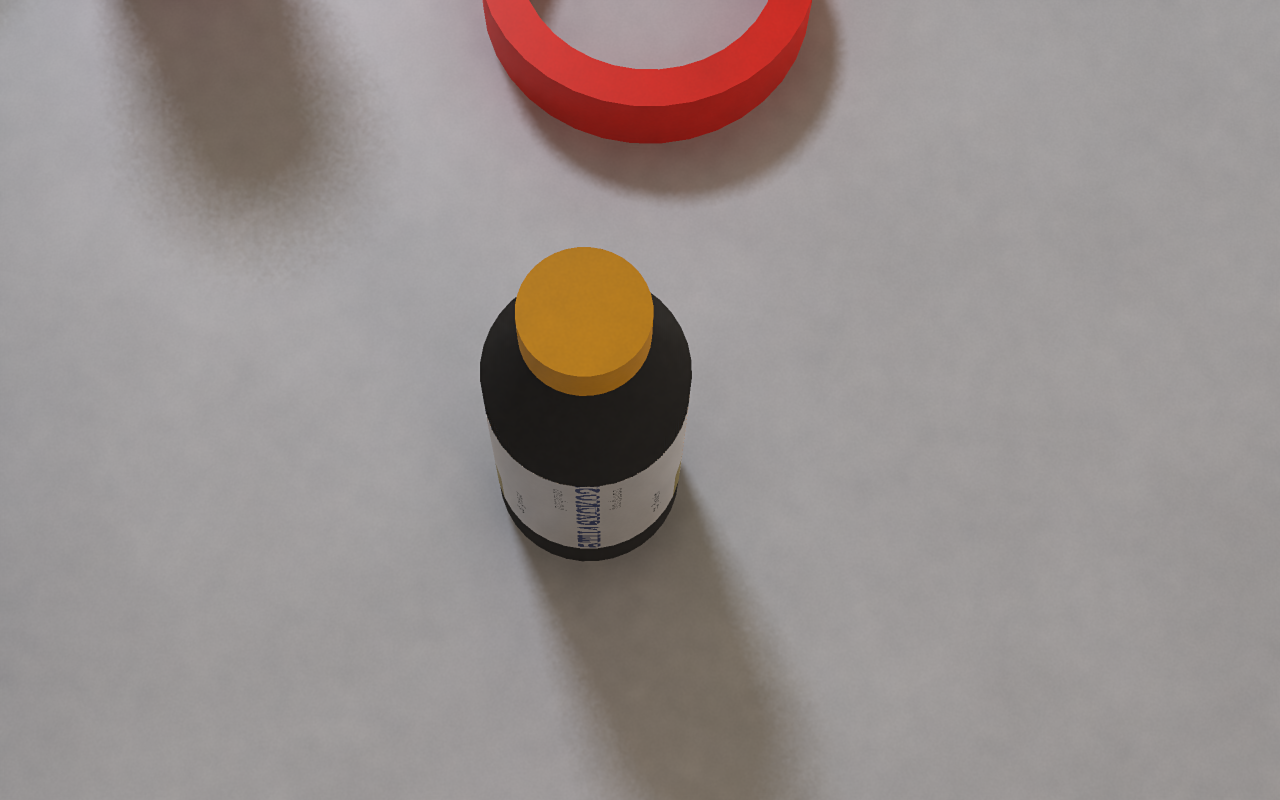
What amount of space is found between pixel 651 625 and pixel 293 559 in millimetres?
100

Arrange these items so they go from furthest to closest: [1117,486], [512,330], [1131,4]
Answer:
1. [1131,4]
2. [1117,486]
3. [512,330]

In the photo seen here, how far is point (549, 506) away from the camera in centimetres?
47.6

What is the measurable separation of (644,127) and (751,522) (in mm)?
120

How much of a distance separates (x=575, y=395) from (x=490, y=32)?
0.603ft

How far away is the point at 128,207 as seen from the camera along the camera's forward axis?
1.821 ft

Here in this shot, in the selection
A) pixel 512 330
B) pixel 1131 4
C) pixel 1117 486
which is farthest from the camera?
pixel 1131 4

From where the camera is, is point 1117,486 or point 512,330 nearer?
point 512,330

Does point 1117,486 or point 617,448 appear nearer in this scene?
point 617,448

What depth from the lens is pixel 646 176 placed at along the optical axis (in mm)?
561

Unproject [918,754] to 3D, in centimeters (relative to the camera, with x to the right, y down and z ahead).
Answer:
(7.4, 9.5, 50.9)

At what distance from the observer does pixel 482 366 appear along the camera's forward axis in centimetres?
44.7

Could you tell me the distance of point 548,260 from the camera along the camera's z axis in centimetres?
41.5

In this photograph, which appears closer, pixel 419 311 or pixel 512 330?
pixel 512 330

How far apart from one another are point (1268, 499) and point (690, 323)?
16.9 centimetres

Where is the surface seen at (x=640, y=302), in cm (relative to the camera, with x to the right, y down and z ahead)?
(0.0, -2.1, 41.3)

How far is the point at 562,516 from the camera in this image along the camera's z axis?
0.481 m

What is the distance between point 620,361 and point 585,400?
1.9 centimetres

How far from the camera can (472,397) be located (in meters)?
0.539

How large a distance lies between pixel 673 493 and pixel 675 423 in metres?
0.071

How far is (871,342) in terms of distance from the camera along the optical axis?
0.546 metres

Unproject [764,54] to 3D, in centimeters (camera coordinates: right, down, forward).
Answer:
(3.6, -9.9, 54.7)

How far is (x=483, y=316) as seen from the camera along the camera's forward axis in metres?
0.546
